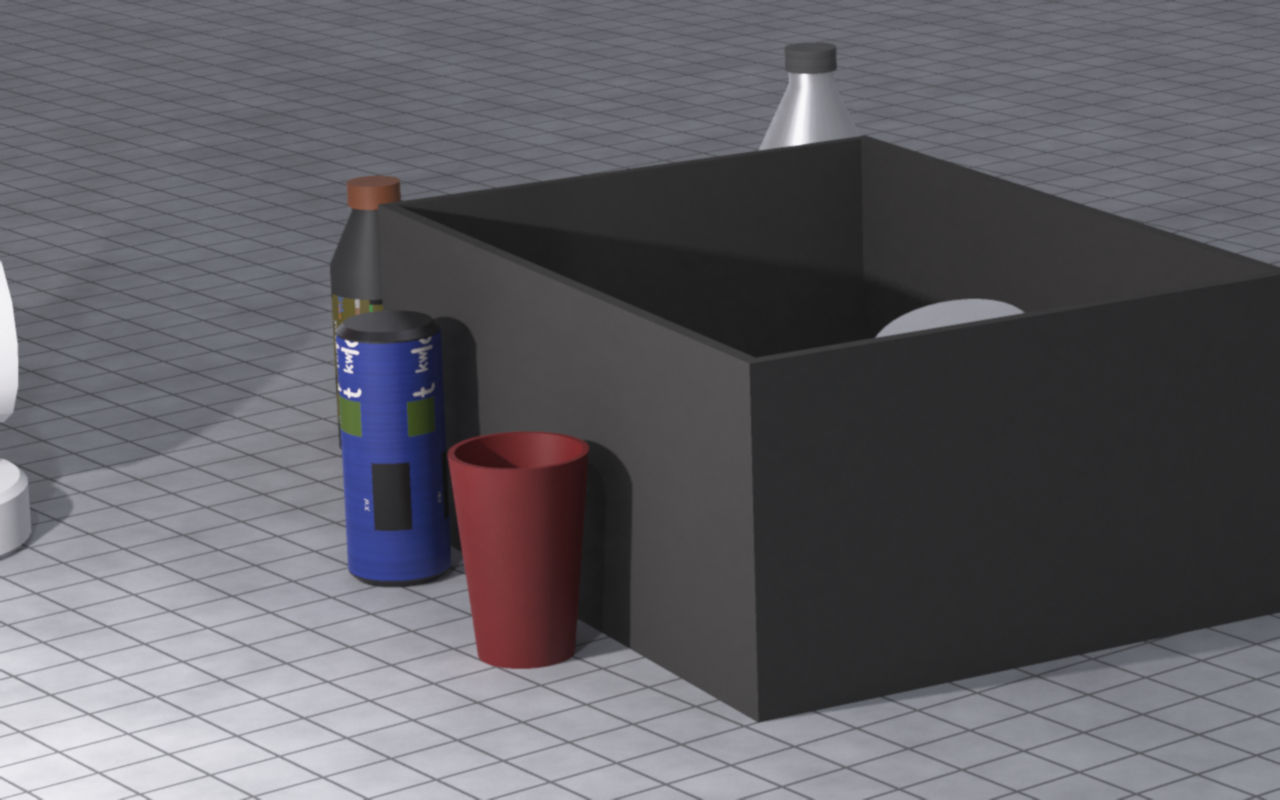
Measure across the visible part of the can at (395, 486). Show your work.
True size ≈ 13.9 cm
Edges: (387, 311), (401, 586)
Apparent size = √((401 - 387)² + (586 - 311)²) = 275 px
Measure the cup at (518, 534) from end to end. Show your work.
True size ≈ 11.6 cm
Edges: (518, 432), (518, 668)
Apparent size = 668 - 432 = 236 px
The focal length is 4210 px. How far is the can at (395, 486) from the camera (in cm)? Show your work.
Depth = focal length × true size / apparent size = 4210 × 13.9 / 275 = 212.8 cm
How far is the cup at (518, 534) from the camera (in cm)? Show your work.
Depth = focal length × true size / apparent size = 4210 × 11.6 / 236 = 206.9 cm
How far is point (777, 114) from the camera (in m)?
2.433
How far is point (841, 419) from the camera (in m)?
1.909
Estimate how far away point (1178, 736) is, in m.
1.889
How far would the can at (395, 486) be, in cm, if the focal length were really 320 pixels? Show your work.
Depth = focal length × true size / apparent size = 320 × 13.9 / 275 = 16.2 cm
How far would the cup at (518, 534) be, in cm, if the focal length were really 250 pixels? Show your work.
Depth = focal length × true size / apparent size = 250 × 11.6 / 236 = 12.3 cm
